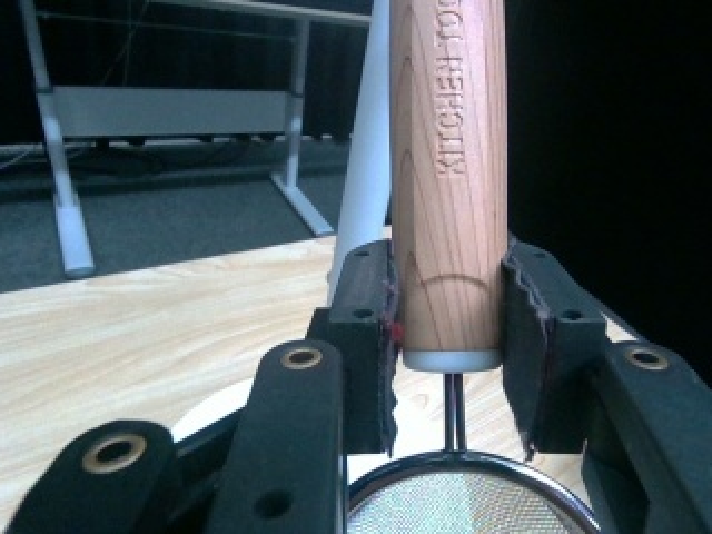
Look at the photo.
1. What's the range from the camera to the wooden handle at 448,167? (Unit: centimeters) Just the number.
9.6
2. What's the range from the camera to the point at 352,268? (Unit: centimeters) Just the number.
9.8
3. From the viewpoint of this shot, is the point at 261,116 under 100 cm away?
No
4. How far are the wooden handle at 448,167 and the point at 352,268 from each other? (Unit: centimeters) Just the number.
2.8
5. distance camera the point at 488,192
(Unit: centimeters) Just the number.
9.7
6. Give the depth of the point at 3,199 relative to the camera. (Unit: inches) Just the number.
65.1
